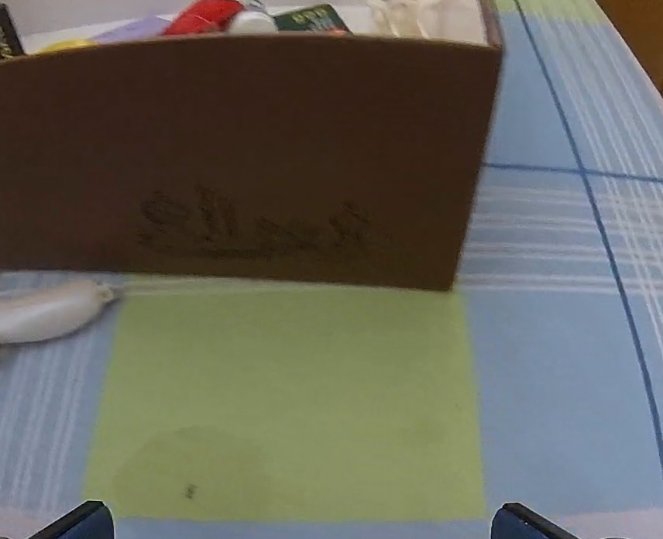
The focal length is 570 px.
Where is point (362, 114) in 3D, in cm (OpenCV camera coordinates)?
(0.9, -4.7, 17.1)

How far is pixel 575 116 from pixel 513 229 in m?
0.107

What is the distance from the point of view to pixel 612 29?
1.251ft

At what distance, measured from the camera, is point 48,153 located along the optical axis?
0.192 m

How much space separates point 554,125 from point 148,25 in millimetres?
278

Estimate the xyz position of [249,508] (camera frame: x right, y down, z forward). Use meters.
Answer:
(-0.028, 0.082, 0.186)

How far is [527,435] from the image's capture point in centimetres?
19.9

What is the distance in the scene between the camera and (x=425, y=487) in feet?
0.618

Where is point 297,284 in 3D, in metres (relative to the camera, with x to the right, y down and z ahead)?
(-0.014, 0.006, 0.245)

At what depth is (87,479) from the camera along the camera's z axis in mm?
193

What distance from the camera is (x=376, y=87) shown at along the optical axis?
0.162m

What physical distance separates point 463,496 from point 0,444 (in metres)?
0.184

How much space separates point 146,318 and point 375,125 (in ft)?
0.423

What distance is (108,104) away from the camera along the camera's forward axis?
173mm

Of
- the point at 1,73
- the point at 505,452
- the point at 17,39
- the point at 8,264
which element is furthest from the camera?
the point at 17,39

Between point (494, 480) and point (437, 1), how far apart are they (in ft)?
0.822

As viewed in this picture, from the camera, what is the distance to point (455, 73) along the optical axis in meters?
0.155

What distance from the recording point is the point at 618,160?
290mm

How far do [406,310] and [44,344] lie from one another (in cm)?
15.7

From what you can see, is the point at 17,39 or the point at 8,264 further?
the point at 17,39

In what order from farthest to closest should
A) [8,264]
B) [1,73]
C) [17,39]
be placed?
[17,39] > [8,264] > [1,73]

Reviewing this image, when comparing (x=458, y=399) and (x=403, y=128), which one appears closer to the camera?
(x=403, y=128)

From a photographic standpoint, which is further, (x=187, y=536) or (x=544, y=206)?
(x=544, y=206)
